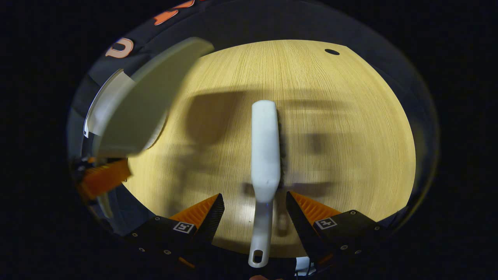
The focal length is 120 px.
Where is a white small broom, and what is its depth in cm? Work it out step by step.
Position in the image: (264, 155)
Opposite edges: (251, 183), (279, 184)
Apparent size = sqrt((279 - 251)**2 + (184 - 183)**2) = 28 px
True size ~ 3.2 cm
Depth = focal length * true size / apparent size = 120 * 3.2 / 28 = 13.7 cm
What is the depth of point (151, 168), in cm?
26.9
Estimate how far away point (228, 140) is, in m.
0.216
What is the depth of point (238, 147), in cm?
20.6
